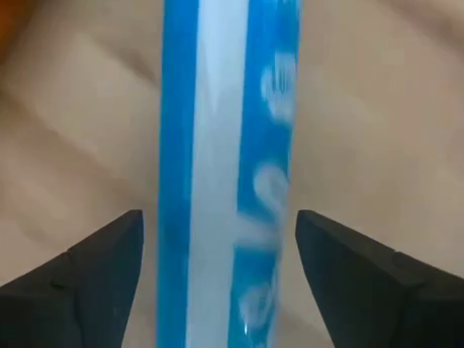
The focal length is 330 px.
The camera is separated from the tube by 0.095 meters.
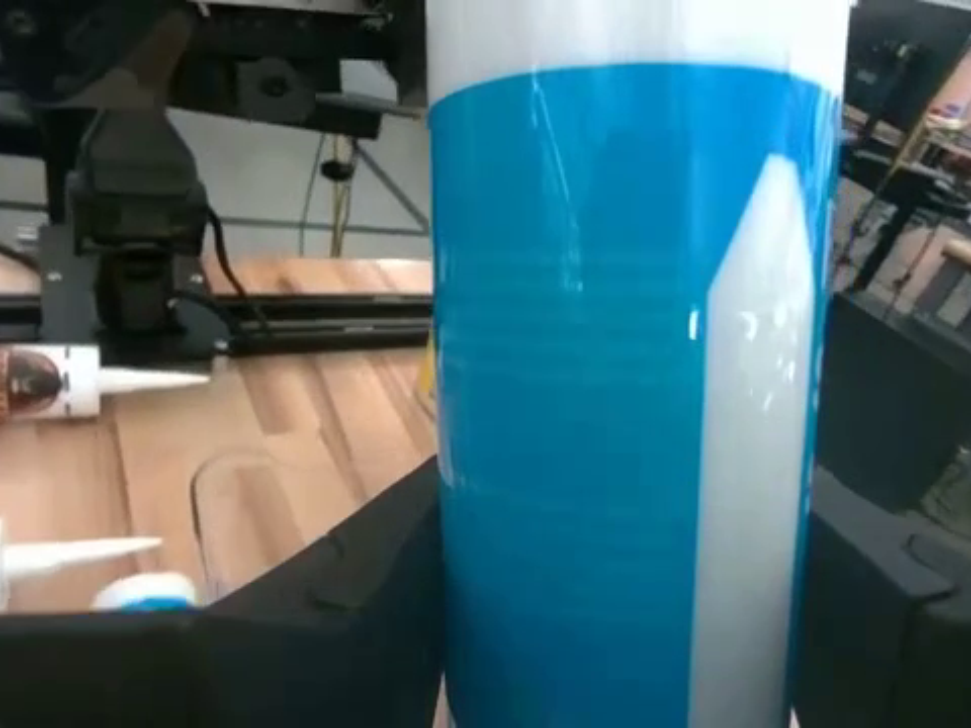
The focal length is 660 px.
The camera is separated from the blue tube by 0.070 meters.
